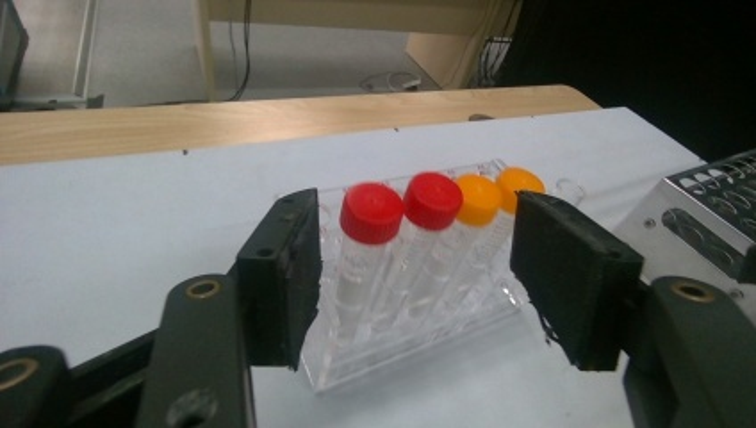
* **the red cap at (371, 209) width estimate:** 2.0 cm.
